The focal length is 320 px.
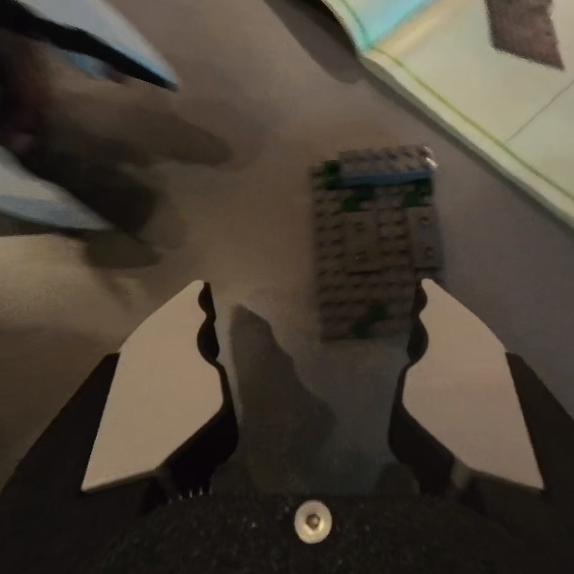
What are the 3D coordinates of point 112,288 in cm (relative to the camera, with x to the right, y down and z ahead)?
(-9.3, 0.2, 18.1)

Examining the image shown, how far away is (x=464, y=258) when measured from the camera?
15.5 centimetres

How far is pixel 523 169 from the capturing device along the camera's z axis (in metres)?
0.160

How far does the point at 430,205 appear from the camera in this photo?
0.163 metres

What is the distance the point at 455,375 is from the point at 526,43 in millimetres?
220

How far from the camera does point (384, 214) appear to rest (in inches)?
6.45

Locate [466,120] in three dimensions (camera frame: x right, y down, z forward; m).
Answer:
(0.101, -0.093, 0.172)

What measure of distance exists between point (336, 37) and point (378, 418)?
0.754 feet

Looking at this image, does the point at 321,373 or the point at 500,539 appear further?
the point at 321,373

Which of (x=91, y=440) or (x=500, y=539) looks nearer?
(x=500, y=539)

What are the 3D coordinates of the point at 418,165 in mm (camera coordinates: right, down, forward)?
(70, -63, 162)

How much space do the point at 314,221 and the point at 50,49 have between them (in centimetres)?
22.6

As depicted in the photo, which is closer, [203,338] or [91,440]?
[91,440]

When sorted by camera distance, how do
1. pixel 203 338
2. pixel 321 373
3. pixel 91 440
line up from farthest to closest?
pixel 321 373 → pixel 203 338 → pixel 91 440

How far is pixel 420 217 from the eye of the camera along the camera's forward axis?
0.521 feet

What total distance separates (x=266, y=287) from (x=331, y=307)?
36 millimetres

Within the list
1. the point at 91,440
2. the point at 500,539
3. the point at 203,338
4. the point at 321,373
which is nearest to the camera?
the point at 500,539

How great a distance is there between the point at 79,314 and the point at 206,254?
0.246 feet

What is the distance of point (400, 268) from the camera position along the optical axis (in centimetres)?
15.6

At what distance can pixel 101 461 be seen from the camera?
0.063 metres

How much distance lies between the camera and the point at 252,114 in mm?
200

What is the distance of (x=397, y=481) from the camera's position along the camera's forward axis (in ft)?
0.180

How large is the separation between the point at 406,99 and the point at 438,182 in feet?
0.191
